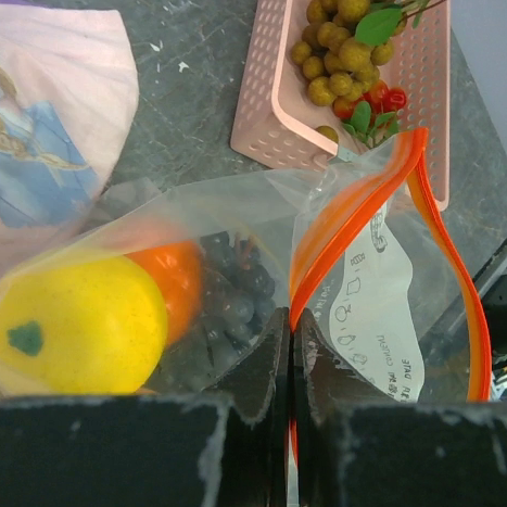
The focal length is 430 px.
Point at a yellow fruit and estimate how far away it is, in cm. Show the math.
Pixel: (355, 53)
Opposite edges: (340, 48), (368, 63)
Span in pixels = sqrt((368 - 340)^2 + (63 - 48)^2) = 32 px
Physical span: about 2.8 cm
Distance = focal length * physical span / span in pixels = 430 * 2.8 / 32 = 37.6 cm
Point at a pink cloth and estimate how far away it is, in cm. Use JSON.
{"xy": [42, 80], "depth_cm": 25.0}
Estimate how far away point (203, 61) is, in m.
0.369
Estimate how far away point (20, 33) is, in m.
0.262
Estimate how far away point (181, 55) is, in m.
0.357
